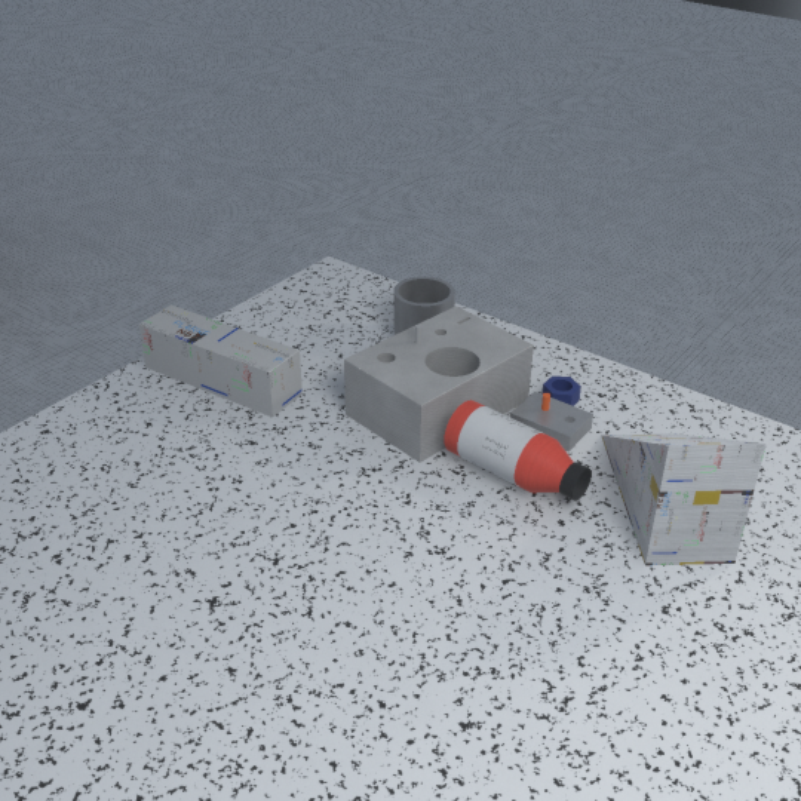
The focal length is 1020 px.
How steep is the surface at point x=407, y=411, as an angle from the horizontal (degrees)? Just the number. 90
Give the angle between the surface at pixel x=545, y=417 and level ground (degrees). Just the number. 2
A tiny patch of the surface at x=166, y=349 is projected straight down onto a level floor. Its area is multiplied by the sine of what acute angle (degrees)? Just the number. 0
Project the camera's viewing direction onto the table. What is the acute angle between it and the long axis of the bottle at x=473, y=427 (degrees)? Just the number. 50
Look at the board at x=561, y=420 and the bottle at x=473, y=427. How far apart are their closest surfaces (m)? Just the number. 0.03
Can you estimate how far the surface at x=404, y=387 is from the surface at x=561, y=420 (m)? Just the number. 0.15
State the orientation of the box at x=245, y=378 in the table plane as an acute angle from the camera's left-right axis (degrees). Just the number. 32
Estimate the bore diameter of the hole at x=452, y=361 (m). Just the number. 0.05
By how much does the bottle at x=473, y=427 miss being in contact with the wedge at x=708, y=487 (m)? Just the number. 0.03
